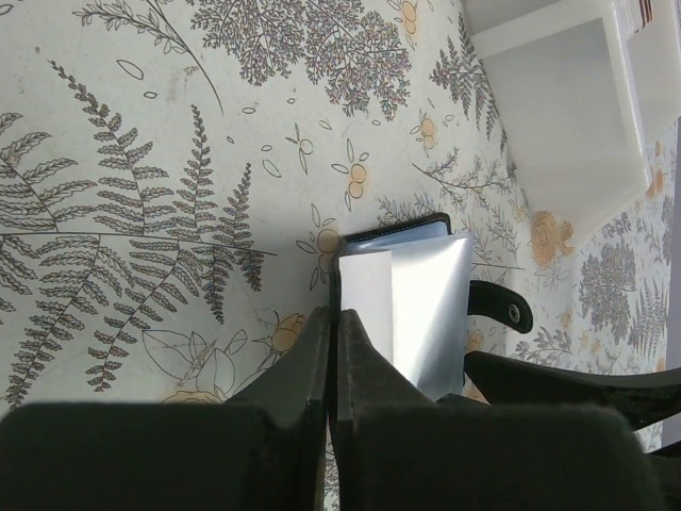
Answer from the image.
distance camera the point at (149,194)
The depth is 15 cm.
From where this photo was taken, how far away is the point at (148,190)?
Around 15 cm.
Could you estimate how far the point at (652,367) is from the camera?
Its depth is about 54 cm.
